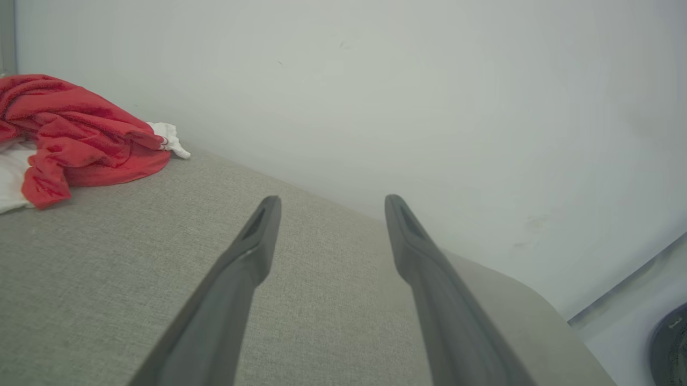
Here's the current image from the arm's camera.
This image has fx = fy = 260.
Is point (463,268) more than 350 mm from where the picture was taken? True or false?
true
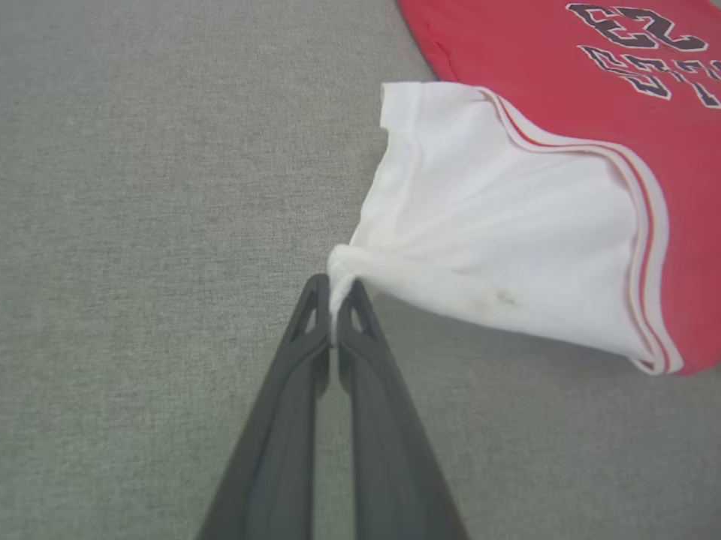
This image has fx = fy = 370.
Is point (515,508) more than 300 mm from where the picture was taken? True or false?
false
